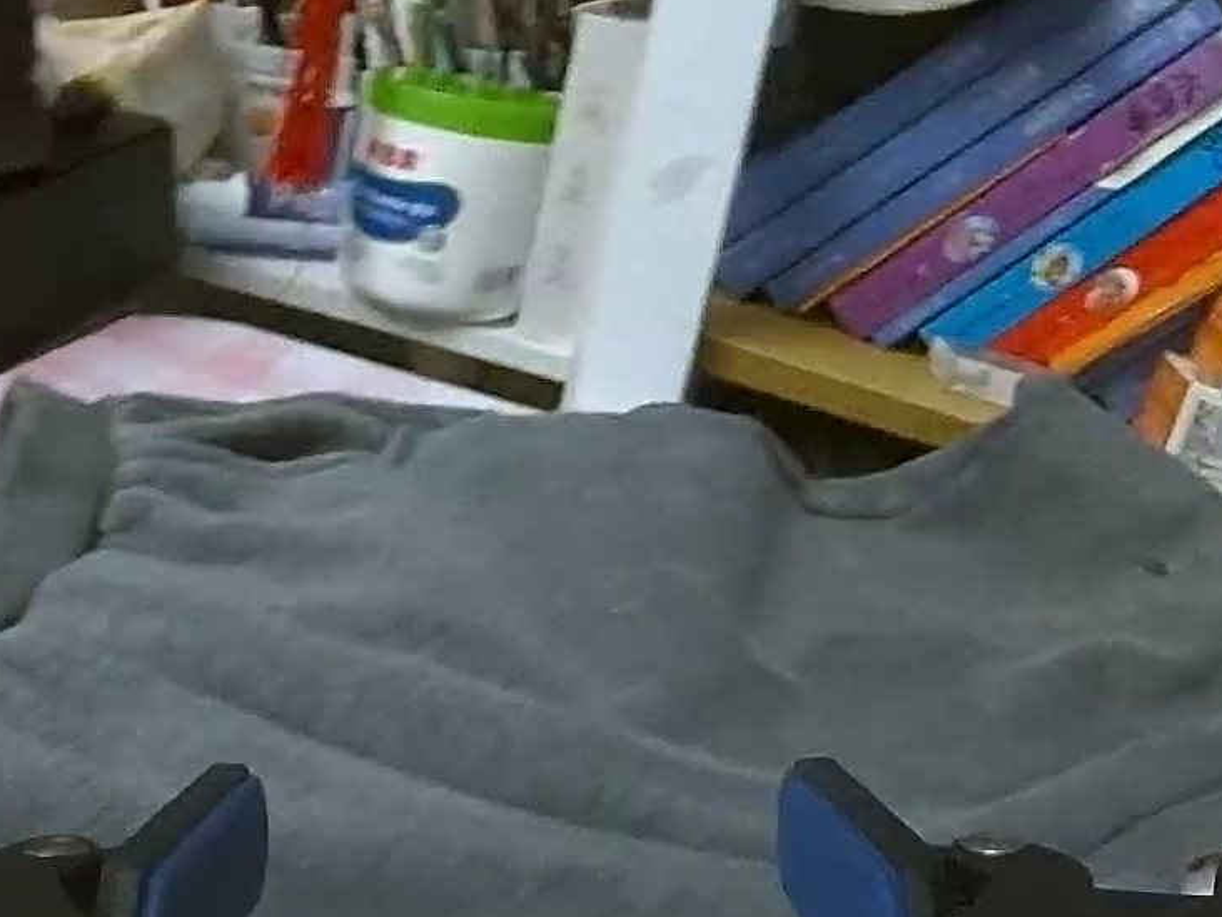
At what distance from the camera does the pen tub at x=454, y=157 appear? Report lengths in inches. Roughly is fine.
Along the camera's viewing axis, the pen tub at x=454, y=157 is 20 inches out.

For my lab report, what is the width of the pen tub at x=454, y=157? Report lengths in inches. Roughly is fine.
The pen tub at x=454, y=157 has a width of 3 inches.

